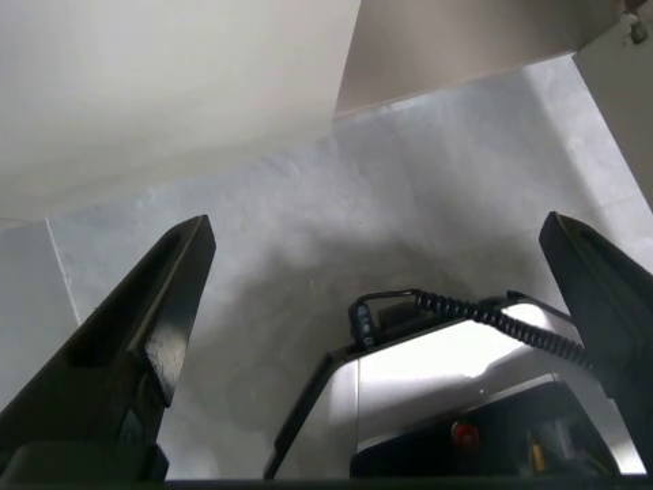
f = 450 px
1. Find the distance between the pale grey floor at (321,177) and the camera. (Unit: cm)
68.8
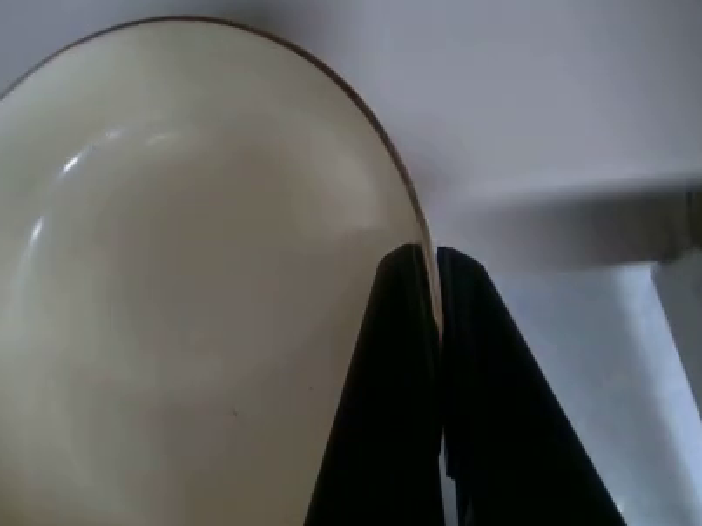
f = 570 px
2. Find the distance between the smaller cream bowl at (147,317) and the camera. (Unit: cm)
15.7
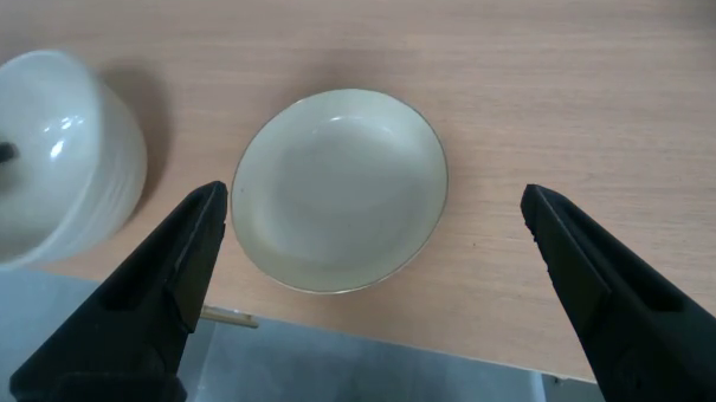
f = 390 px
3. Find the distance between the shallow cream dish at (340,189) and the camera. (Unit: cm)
27.3
